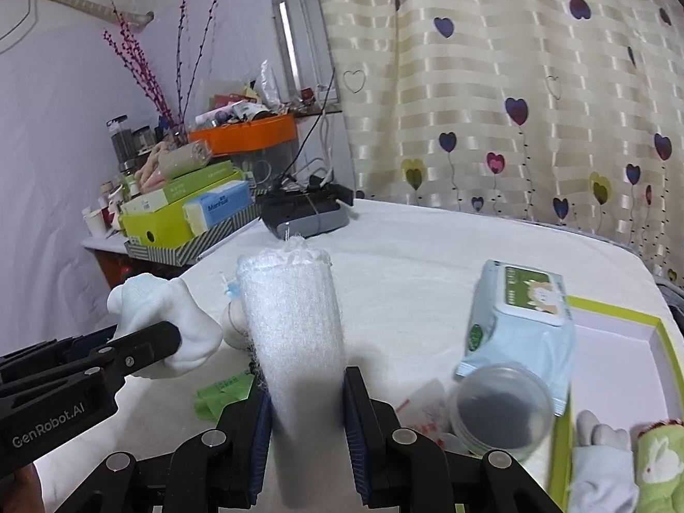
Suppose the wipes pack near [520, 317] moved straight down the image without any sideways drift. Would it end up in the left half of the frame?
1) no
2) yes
1) no

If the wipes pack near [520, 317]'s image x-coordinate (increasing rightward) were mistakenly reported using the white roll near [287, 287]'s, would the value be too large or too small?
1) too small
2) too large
1) too small

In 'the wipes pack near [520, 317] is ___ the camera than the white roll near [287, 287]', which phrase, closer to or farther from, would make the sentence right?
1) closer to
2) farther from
2) farther from

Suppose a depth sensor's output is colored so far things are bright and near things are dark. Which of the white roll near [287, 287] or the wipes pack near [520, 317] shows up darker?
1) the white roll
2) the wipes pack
1) the white roll

